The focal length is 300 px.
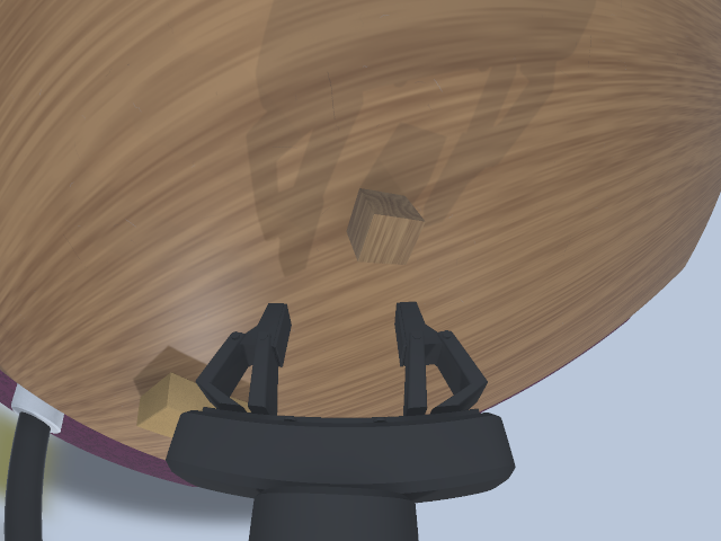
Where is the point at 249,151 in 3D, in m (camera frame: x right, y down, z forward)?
(-0.050, -0.053, 0.119)

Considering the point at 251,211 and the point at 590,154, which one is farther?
the point at 590,154

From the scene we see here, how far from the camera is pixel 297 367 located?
0.789 ft

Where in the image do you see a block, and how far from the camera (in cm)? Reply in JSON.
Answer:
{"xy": [383, 228], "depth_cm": 13.3}

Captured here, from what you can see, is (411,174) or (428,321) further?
(428,321)

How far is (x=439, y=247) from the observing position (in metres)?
0.188

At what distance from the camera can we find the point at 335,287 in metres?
0.188

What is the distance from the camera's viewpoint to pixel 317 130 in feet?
0.398

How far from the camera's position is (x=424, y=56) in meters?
0.107

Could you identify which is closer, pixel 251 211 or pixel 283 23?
pixel 283 23

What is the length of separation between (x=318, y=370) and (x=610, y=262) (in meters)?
0.368

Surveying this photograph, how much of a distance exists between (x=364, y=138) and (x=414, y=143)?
0.026 m

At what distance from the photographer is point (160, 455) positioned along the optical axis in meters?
0.351

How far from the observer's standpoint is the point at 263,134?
11.6 cm

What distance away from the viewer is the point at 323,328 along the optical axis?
213 mm

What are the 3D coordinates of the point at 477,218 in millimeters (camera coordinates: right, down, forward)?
(75, -34, 179)

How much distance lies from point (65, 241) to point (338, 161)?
0.548ft
